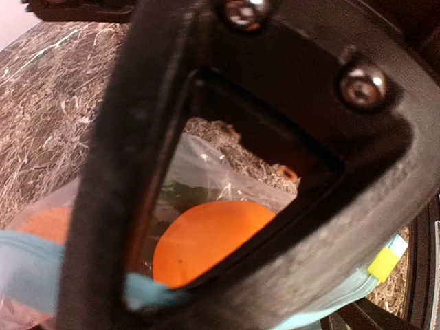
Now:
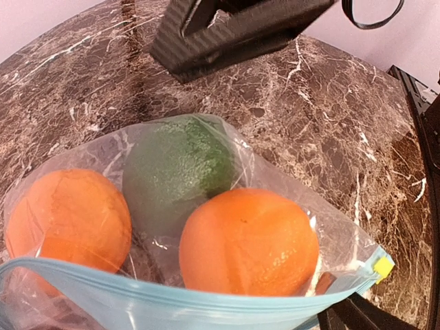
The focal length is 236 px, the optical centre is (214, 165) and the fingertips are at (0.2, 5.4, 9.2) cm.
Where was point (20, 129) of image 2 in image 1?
[14, 125]
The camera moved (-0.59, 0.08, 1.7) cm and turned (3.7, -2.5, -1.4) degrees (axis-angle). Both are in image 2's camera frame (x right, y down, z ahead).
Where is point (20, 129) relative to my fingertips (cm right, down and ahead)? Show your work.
Match in image 1: (14, 125)
Lens distortion: too large to triangulate
Depth by eye ≈ 20.3 cm
Right of the camera ≈ -22.0 cm
Down from the camera ≈ -4.1 cm
From the fingertips = (right, down, depth) - fingertips = (-22.0, -4.1, 20.3) - (0.2, 5.4, 9.2) = (-22.2, -9.5, 11.1) cm
Between the fingers? no
